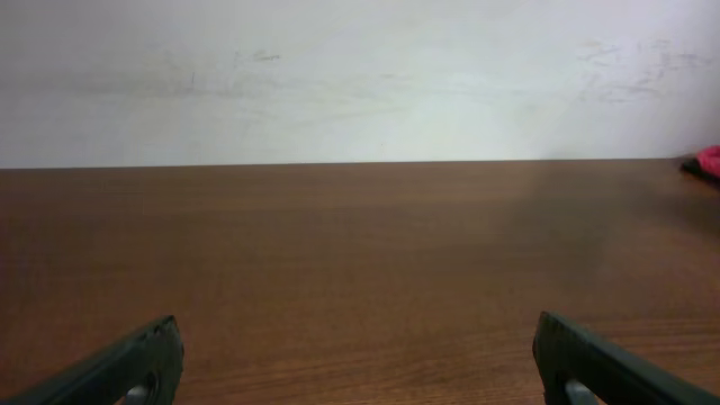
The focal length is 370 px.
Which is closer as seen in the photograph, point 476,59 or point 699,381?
point 699,381

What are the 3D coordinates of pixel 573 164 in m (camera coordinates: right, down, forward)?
(0.409, -0.076, 0.703)

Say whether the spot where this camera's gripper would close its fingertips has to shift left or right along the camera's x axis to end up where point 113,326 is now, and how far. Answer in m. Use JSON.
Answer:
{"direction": "left", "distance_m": 0.219}

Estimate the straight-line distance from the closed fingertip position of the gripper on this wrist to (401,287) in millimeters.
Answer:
291

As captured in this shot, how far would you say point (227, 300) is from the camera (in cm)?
35.3

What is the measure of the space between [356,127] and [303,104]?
0.324ft

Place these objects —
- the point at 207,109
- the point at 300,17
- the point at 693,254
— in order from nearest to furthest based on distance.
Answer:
1. the point at 693,254
2. the point at 300,17
3. the point at 207,109

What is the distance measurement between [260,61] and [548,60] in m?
0.486

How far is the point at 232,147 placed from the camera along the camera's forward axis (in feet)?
2.066

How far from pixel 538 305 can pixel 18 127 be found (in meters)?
0.776

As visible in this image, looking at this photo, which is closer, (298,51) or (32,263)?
(32,263)

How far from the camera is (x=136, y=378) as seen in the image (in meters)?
0.076

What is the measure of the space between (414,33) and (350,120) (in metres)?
0.173

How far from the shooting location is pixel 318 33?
56.0 cm

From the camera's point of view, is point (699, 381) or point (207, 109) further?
point (207, 109)

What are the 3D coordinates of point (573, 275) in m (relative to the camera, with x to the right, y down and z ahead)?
(0.236, 0.080, 0.406)

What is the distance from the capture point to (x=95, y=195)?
526 mm

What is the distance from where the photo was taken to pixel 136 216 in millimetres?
482

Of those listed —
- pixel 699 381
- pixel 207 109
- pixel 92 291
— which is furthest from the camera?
pixel 207 109

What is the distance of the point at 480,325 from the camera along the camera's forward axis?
0.338 meters

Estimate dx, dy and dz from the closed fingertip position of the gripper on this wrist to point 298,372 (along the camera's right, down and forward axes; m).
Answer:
(-0.049, 0.099, 0.191)

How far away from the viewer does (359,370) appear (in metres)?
0.291

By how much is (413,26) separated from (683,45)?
509mm

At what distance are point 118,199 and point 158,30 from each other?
253 mm

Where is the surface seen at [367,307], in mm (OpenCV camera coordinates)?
(5, 100, 352)

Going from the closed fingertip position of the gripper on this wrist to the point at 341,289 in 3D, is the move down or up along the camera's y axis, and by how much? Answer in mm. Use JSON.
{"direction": "down", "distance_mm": 54}

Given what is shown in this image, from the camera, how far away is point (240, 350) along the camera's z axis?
0.302 meters
